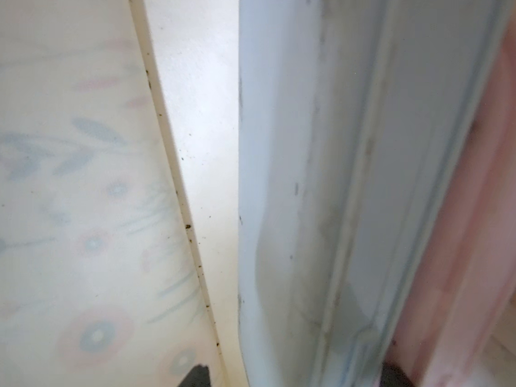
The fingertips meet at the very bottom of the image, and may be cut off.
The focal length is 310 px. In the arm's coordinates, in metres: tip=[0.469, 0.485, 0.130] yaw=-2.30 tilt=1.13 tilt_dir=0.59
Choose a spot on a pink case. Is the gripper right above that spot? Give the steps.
Pink case: at (433, 330)
Going straight down, the gripper lands at: (323, 372)
Error right in the image ≈ 0.019 m
Error up in the image ≈ 0.019 m
Image right, in the arm's axes = (cos(yaw), sin(yaw)) = (cos(-2.30), sin(-2.30)) = (-0.666, -0.746)
Image up, in the arm's axes = (-sin(yaw), cos(yaw)) = (0.746, -0.666)
Move = error right × image right + error up × image up = 0.019 × (-0.666, -0.746) + 0.019 × (0.746, -0.666) = (0.002, -0.027) m
Target = tip + move = (0.469, 0.485) + (0.002, -0.027) = (0.471, 0.458) m
Length of the move = √(0.002² + (-0.027)²) = 0.027 m
Lined up (within 0.02 m)? 0.027 ≥ 0.02, so no
